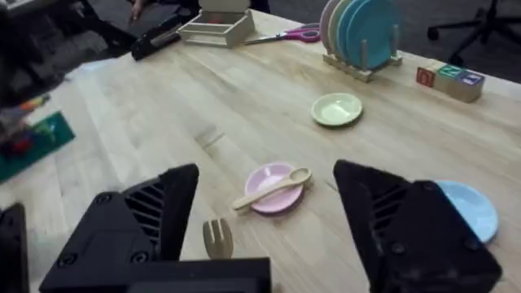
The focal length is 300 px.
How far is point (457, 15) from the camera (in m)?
2.245
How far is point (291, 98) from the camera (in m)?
0.540
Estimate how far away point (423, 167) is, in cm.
36.8
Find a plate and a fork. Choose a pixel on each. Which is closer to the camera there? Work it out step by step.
Plate: pixel (473, 204), depth ≈ 31.4 cm
Fork: pixel (216, 227), depth ≈ 26.6 cm
Depths: 26.6 < 31.4
Answer: fork
